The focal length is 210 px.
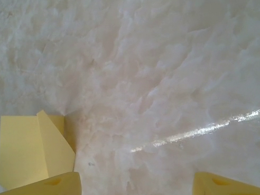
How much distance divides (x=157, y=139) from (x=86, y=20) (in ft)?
0.677

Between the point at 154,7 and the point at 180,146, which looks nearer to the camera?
the point at 180,146

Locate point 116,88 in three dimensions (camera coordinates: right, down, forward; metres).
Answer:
(-0.018, -0.013, 0.280)

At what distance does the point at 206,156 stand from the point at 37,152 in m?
0.221

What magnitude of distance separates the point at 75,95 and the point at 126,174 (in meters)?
0.144

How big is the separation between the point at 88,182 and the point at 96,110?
10.8cm

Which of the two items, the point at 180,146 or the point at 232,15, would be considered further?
the point at 180,146

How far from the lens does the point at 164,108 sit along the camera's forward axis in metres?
0.238

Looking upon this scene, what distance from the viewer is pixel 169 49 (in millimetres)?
237

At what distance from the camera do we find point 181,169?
22.3cm

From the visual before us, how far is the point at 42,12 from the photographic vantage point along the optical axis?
1.288 ft

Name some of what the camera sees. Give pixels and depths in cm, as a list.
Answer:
- plane (27,149): 29.3 cm

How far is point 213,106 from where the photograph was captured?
20.6cm

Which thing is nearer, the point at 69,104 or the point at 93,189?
the point at 93,189

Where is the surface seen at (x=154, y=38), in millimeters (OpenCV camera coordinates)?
(29, -71, 249)

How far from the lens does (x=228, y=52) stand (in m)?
0.199

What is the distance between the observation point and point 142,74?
0.843 ft

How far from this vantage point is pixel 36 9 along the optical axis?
405 millimetres
